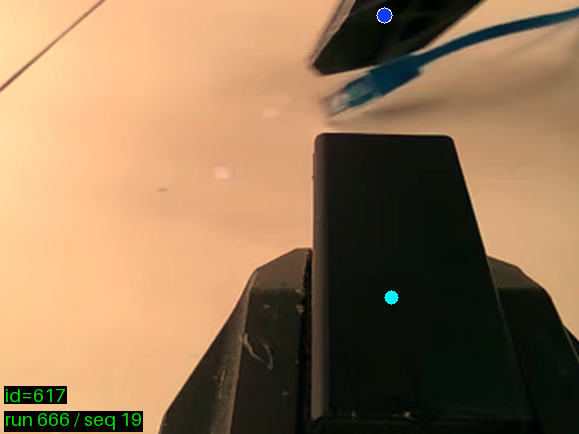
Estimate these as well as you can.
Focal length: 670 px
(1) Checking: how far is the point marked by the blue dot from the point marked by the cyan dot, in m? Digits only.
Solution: 0.146
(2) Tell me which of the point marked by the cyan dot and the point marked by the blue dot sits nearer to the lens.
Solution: point marked by the cyan dot
